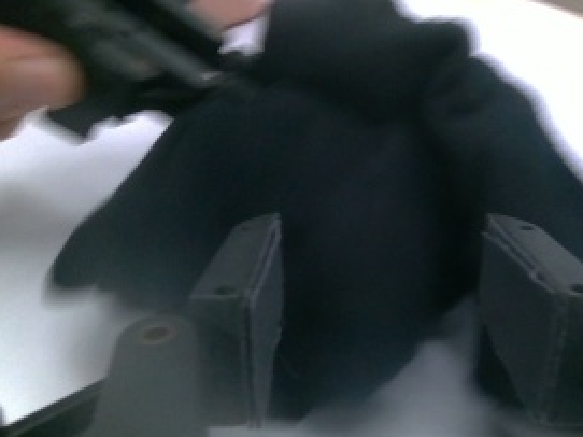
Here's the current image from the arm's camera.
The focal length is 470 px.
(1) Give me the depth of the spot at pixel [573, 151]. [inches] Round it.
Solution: roughly 9 inches
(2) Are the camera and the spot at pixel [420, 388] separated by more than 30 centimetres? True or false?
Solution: false
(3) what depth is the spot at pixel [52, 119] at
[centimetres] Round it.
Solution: roughly 16 centimetres
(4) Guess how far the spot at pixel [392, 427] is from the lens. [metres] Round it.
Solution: roughly 0.14 metres
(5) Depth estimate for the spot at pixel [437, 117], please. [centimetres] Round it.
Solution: roughly 14 centimetres
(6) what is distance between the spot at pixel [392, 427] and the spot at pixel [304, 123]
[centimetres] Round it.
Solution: roughly 10 centimetres
